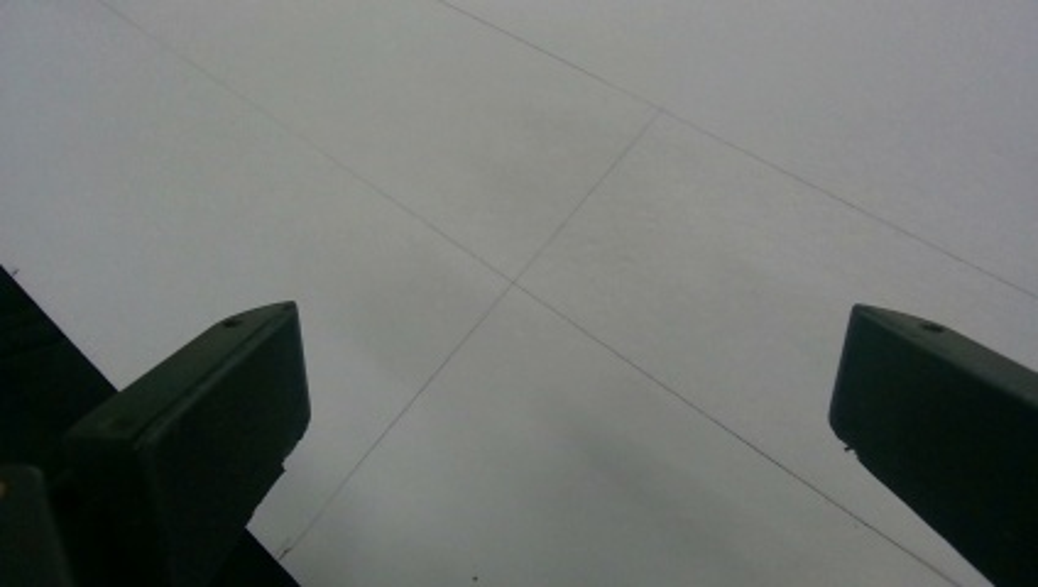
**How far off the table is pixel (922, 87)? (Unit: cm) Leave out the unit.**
0

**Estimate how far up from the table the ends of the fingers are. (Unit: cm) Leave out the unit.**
6

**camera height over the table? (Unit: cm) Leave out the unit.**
17

